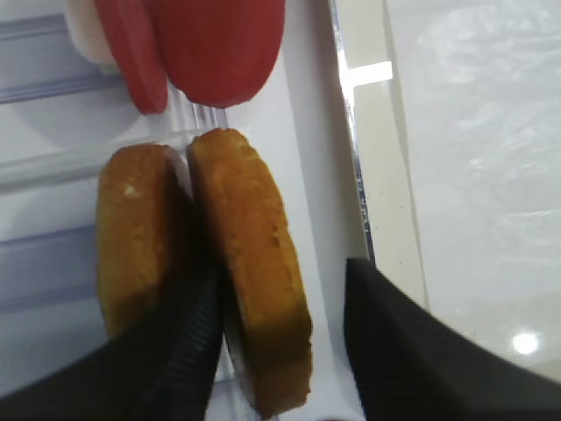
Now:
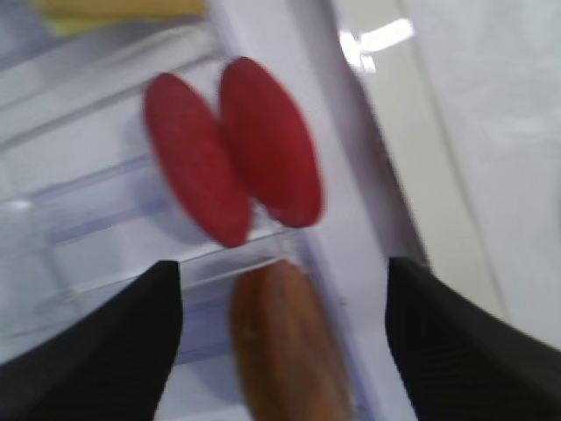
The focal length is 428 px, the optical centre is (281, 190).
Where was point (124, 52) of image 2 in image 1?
out of view
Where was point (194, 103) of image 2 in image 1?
out of view
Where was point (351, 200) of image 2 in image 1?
[286, 118]
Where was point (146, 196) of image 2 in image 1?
[24, 78]
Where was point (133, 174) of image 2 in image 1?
[11, 45]
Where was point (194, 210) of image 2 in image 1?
[116, 18]
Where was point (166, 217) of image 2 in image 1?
[48, 109]
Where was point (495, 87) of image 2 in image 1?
[441, 18]
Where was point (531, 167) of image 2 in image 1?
[465, 104]
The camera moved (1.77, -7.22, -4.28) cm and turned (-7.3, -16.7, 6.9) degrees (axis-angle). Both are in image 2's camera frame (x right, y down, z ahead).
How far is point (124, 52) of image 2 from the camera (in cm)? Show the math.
Match in image 1: out of view, so can't triangulate
Depth by eye ≈ 24.3 cm
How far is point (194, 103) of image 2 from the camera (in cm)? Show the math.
Match in image 1: out of view, so can't triangulate
Depth by eye ≈ 21.8 cm
